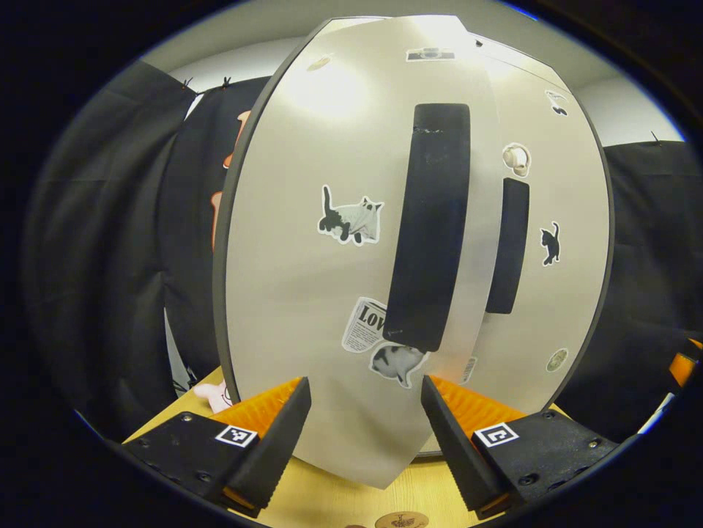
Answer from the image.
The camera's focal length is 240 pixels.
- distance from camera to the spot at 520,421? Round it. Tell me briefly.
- Measured from the camera, the spot at 520,421 is 5 centimeters away.
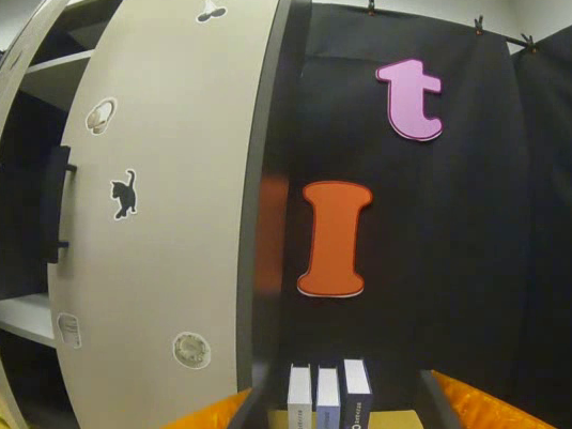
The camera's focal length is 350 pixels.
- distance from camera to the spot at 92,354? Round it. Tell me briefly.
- Measured from the camera, the spot at 92,354 is 34 centimeters away.
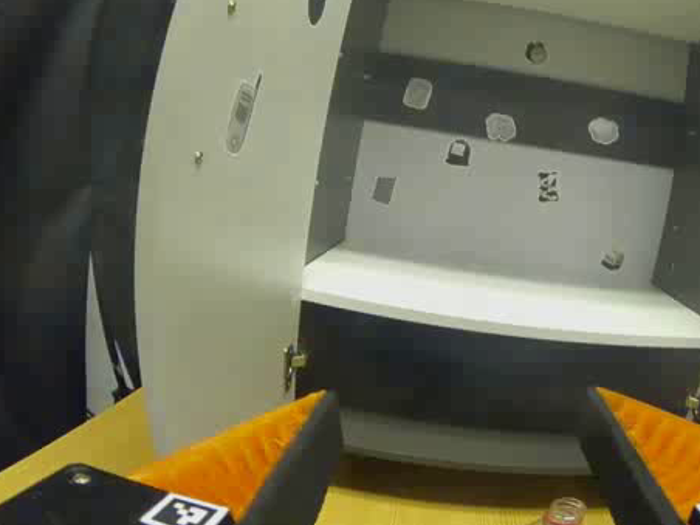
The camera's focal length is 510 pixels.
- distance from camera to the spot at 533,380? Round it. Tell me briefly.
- Measured from the camera, the spot at 533,380 is 71 centimeters away.
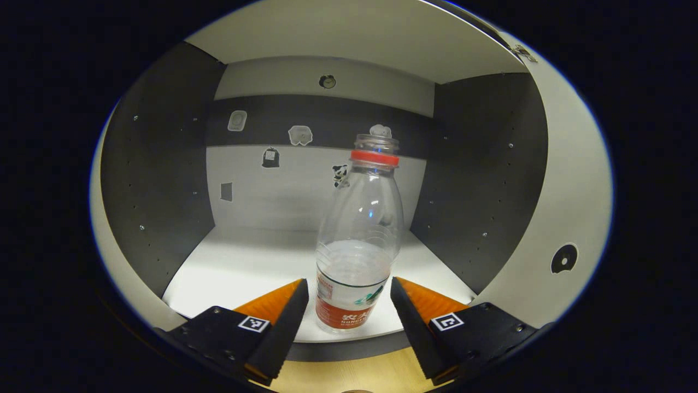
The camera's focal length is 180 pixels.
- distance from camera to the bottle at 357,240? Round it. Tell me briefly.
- Measured from the camera, the bottle at 357,240 is 10 centimeters away.
